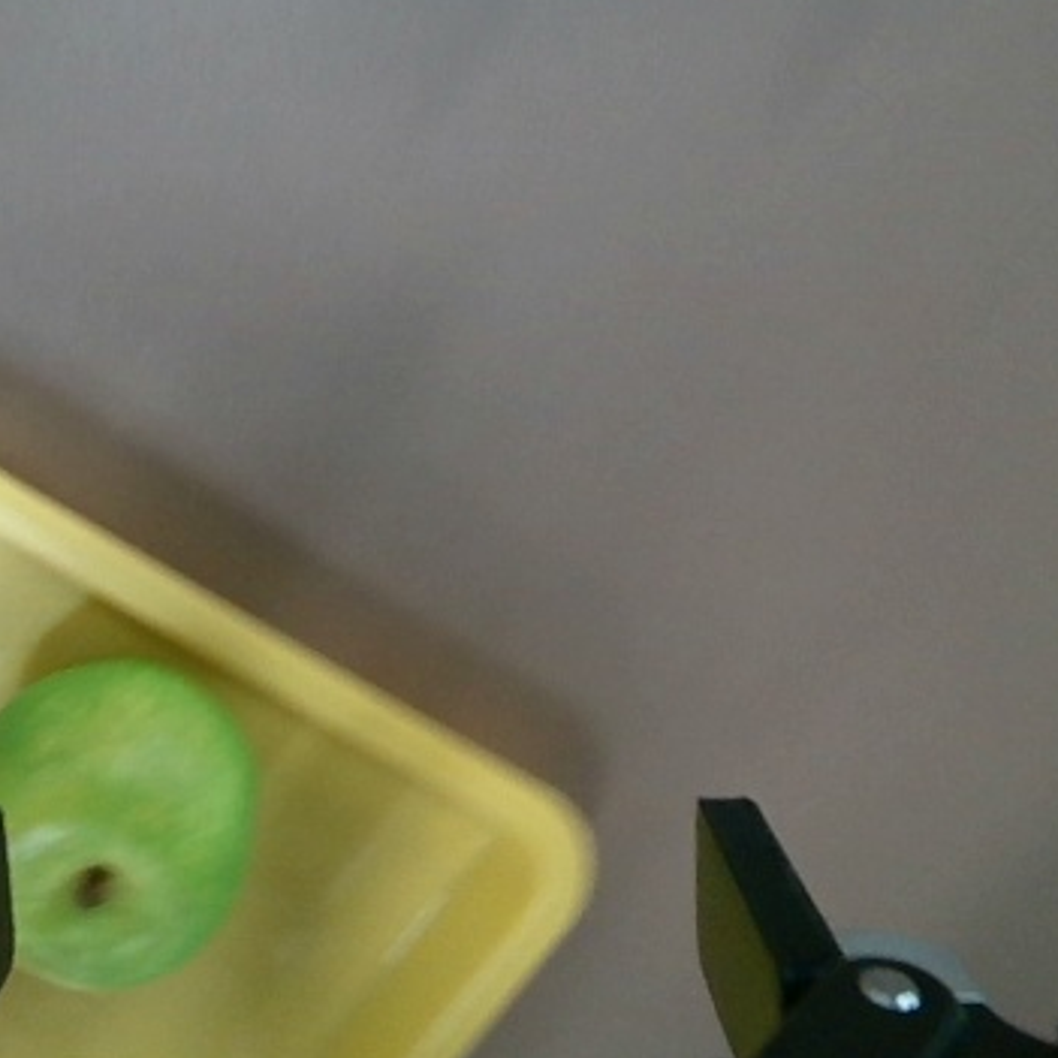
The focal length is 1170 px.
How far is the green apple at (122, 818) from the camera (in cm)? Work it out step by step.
Real size: about 7.9 cm
Edge pixels: (72, 671), (173, 967)
Size in the image = sqrt((173 - 72)^2 + (967 - 671)^2) = 313 px
Distance from the camera = focal length * real size / size in the image = 1170 * 7.9 / 313 = 29.5 cm
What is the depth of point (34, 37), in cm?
29.4
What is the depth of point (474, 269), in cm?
32.9
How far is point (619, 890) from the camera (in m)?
0.397
